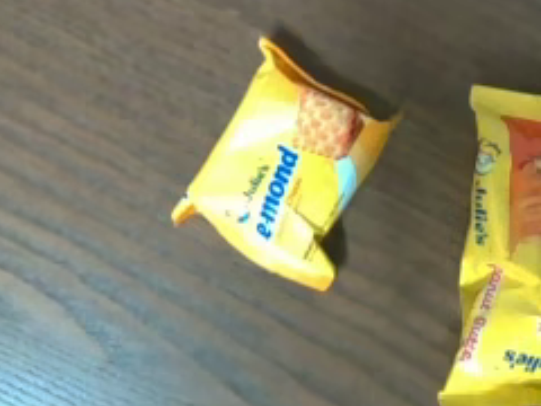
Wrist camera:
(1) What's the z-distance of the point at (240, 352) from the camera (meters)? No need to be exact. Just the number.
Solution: 0.28
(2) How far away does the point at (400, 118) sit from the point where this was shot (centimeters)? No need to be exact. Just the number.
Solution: 29
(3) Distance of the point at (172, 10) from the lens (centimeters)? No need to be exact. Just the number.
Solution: 29
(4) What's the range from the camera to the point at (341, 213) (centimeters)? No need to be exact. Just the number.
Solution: 29
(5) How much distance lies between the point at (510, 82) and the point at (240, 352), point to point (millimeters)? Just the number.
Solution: 151
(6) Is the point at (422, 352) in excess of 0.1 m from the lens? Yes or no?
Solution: yes
